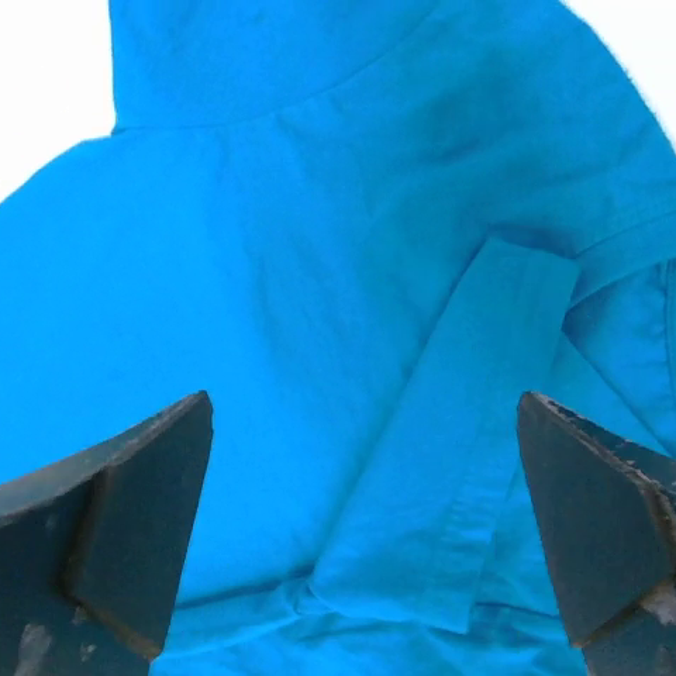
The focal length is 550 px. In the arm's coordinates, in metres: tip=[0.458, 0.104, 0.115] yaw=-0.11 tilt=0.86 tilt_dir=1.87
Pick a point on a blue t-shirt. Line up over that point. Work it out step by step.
Blue t-shirt: pixel (366, 221)
Where the gripper would land: (453, 360)
Error right in the picture ≈ -0.038 m
Error up in the picture ≈ 0.057 m
Picture right, in the arm's axes = (cos(yaw), sin(yaw)) = (cos(-0.11), sin(-0.11)) = (0.994, -0.110)
Picture up, in the arm's axes = (-sin(yaw), cos(yaw)) = (0.110, 0.994)
Move = error right · picture right + error up · picture up = -0.038 · (0.994, -0.110) + 0.057 · (0.110, 0.994) = (-0.032, 0.061) m
New position = tip + move = (0.458, 0.104) + (-0.032, 0.061) = (0.426, 0.165) m
Distance to move = √((-0.032)² + 0.061²) = 0.069 m
Lined up to begin with (within 0.02 m)? 0.069 ≥ 0.02, so no
